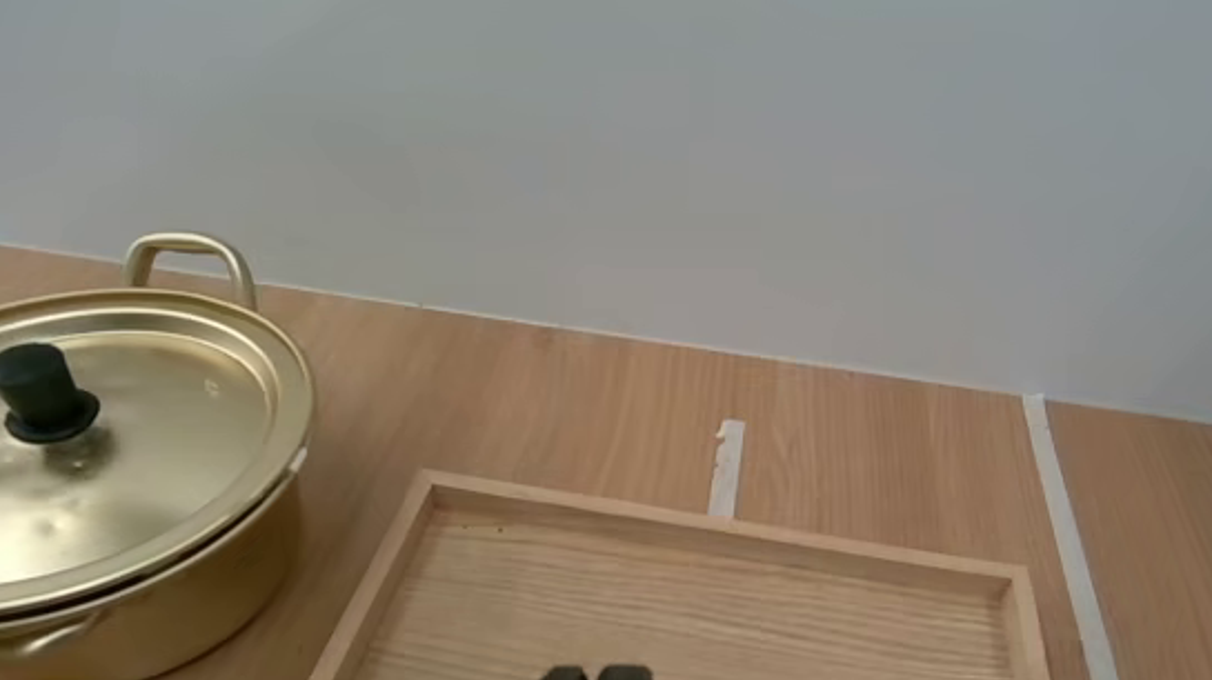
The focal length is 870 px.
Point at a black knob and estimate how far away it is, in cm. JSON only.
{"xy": [30, 374], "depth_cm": 27.7}
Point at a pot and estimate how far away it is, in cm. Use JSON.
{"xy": [143, 416], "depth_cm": 30.7}
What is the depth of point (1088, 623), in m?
0.369
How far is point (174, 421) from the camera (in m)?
0.309
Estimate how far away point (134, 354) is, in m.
0.336
